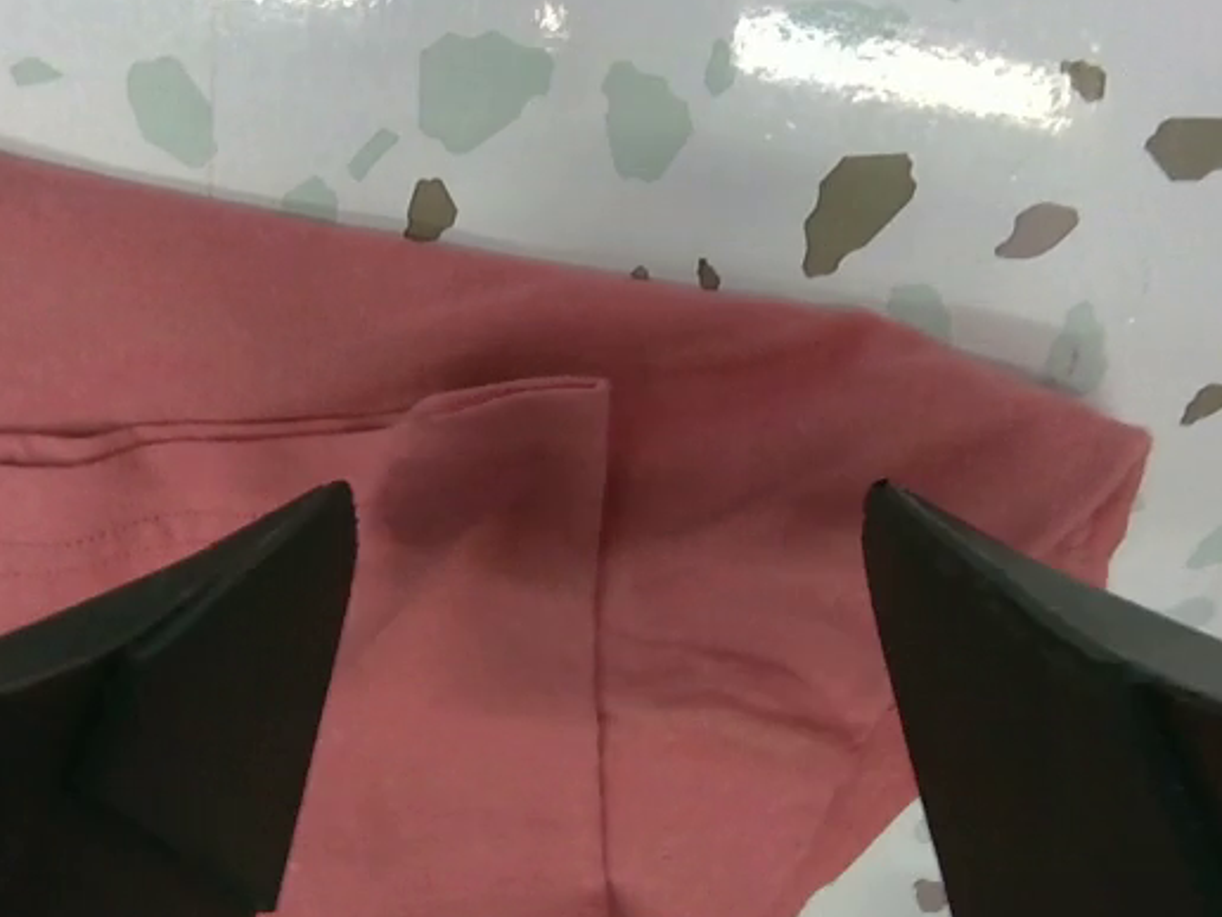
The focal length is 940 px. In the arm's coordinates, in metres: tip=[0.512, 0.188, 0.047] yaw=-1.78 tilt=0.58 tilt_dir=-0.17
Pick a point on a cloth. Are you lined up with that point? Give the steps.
Cloth: at (609, 723)
Spot straight below the gripper: (610, 468)
Error right in the picture ≈ -0.001 m
Error up in the picture ≈ -0.058 m
Picture right, in the arm's axes = (cos(yaw), sin(yaw)) = (cos(-1.78), sin(-1.78)) = (-0.208, -0.978)
Picture up, in the arm's axes = (-sin(yaw), cos(yaw)) = (0.978, -0.208)
Move = error right × picture right + error up × picture up = -0.001 × (-0.208, -0.978) + (-0.058) × (0.978, -0.208) = (-0.057, 0.013) m
Target = tip + move = (0.512, 0.188) + (-0.057, 0.013) = (0.455, 0.201) m
Length of the move = √((-0.057)² + 0.013²) = 0.058 m
Lined up (within 0.02 m)? 0.058 ≥ 0.02, so no
